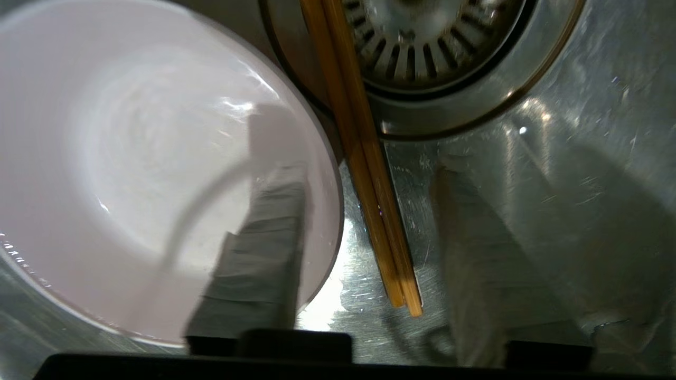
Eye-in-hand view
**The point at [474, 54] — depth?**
131 millimeters

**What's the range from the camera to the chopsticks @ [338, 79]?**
131 millimeters

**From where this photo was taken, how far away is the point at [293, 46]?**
133 millimeters

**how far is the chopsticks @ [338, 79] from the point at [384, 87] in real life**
19 millimeters

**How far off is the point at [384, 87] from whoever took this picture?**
136 millimeters

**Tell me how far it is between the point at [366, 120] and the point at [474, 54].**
48 millimeters

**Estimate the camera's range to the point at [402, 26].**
131 millimeters

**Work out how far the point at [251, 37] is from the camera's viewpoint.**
134 millimeters

